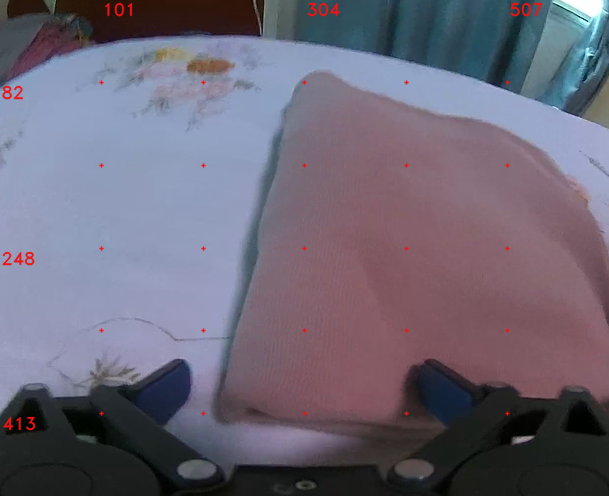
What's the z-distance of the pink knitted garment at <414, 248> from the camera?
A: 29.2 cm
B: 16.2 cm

B: 16.2 cm

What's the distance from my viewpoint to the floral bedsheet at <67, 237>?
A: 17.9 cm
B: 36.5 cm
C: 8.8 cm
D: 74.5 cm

A: 17.9 cm

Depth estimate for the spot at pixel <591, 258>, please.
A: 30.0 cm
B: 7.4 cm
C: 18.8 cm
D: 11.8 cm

C: 18.8 cm

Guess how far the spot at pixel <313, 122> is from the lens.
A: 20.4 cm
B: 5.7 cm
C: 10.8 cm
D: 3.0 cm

A: 20.4 cm

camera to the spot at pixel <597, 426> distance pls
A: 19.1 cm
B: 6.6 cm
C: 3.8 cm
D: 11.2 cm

B: 6.6 cm

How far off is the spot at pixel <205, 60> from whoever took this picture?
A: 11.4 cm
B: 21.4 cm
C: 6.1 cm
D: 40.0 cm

D: 40.0 cm

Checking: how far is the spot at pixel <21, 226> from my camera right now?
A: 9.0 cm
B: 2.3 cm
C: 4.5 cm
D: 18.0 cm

D: 18.0 cm

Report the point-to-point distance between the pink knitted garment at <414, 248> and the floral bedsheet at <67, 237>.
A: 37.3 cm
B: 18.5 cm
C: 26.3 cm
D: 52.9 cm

B: 18.5 cm

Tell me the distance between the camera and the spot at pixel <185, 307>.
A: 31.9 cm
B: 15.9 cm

B: 15.9 cm

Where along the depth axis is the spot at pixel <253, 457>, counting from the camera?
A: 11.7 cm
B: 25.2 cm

A: 11.7 cm

